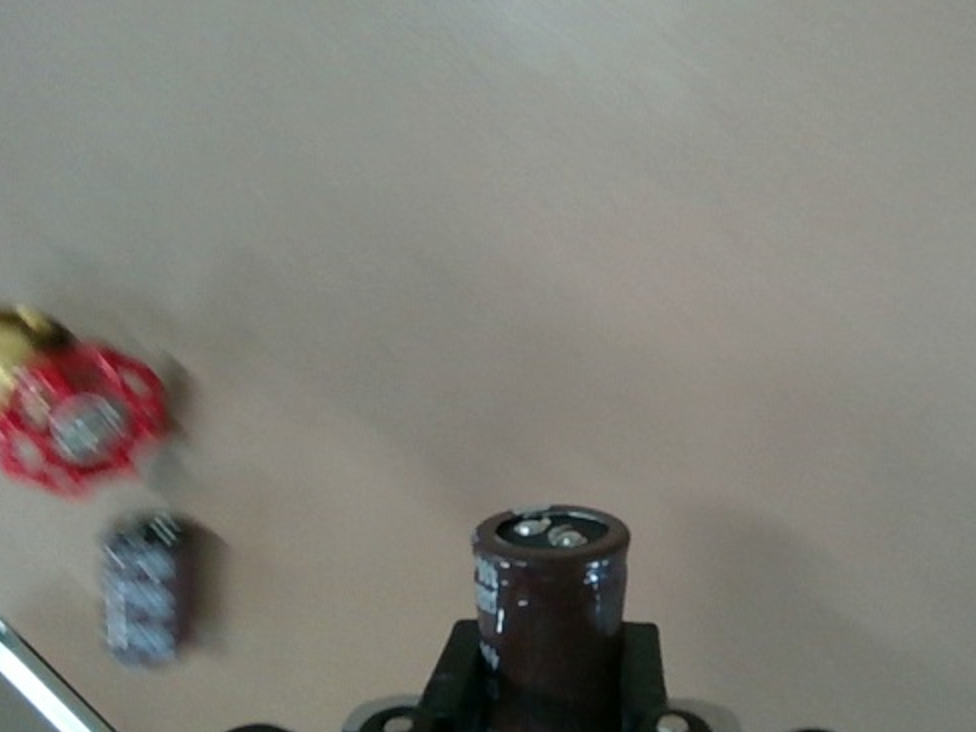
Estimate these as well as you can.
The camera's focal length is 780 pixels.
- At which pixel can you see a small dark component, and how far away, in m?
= (x=145, y=589), 0.266 m
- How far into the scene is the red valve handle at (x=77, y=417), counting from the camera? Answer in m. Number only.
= 0.242
